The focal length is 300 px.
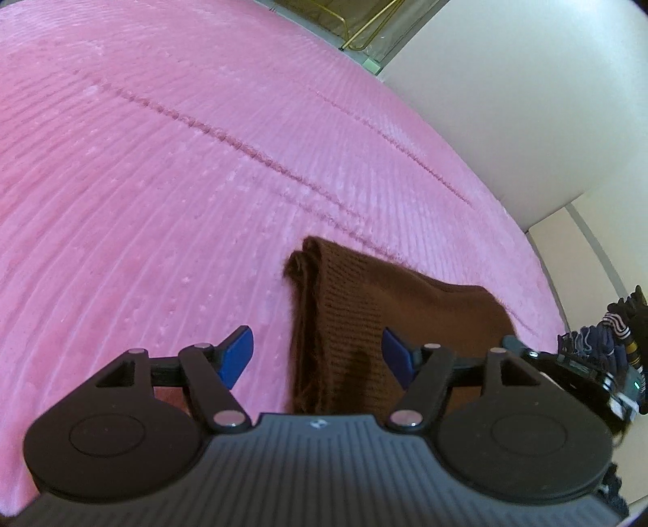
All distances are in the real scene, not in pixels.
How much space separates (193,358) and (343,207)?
0.28m

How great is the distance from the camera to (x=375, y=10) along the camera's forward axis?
3.450ft

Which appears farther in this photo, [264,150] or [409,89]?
[409,89]

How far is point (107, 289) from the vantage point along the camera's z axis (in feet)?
0.47

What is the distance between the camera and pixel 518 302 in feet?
1.95

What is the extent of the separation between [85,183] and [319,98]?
45.9 centimetres

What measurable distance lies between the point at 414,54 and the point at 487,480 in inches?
52.19

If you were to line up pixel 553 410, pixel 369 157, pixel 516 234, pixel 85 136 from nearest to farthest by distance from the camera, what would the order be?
pixel 553 410 → pixel 85 136 → pixel 369 157 → pixel 516 234

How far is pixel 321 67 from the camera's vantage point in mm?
667

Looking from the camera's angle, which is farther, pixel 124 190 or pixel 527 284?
pixel 527 284

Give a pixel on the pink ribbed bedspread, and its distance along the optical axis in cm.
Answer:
(162,183), 20.5 cm

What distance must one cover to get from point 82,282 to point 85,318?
0.02 metres

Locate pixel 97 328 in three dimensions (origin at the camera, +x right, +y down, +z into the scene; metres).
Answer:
(-0.122, 0.035, 0.128)

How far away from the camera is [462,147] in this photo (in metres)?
1.21

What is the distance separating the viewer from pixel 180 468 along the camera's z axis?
43mm

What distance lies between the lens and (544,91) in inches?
34.97

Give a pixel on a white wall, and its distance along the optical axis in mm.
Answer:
(506, 101), 994 mm

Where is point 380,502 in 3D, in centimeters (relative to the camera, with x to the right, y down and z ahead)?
(1.0, 4.0, 3.9)

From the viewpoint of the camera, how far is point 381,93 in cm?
90.1

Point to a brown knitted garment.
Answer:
(365,316)
